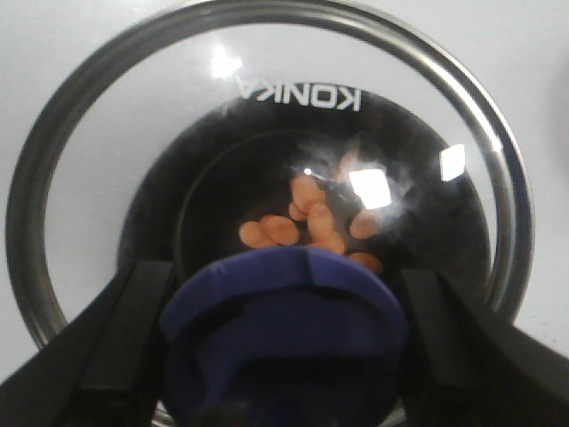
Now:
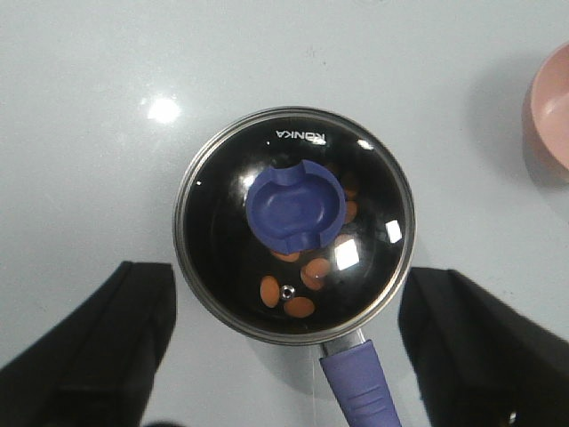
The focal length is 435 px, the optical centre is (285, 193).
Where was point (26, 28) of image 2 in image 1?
out of view
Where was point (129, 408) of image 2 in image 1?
on the gripper
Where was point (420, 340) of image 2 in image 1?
on the gripper
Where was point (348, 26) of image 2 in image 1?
out of view
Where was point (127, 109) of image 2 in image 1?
[50, 16]
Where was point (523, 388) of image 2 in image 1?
on the gripper
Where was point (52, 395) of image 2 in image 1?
on the gripper
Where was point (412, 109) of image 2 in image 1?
[485, 75]
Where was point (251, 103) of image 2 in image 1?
[248, 32]
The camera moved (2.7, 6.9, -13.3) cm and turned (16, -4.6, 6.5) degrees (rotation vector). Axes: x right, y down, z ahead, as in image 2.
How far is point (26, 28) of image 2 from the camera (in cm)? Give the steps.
Same point in image 1: out of view, so can't triangulate
Depth ≈ 45.7 cm
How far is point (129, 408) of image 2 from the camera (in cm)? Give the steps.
Same point in image 1: it moves with the camera, so can't triangulate
Depth ≈ 7.6 cm
